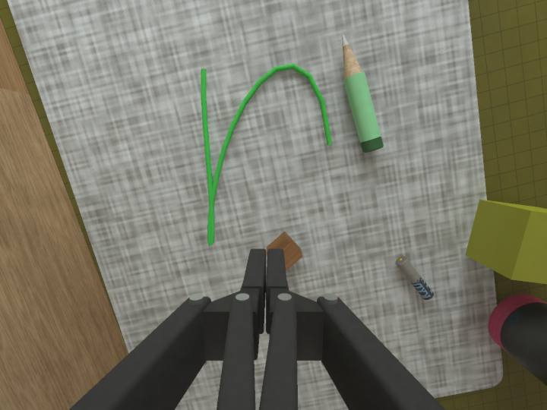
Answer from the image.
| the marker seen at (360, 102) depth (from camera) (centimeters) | 22 |
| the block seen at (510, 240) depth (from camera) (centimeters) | 22 |
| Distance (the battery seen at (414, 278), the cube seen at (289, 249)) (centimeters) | 12 |
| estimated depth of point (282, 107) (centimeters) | 24 |
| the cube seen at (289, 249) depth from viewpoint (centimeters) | 24 |
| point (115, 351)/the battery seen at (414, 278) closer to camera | battery seen at (414, 278) |
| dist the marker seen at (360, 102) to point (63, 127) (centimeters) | 24 |
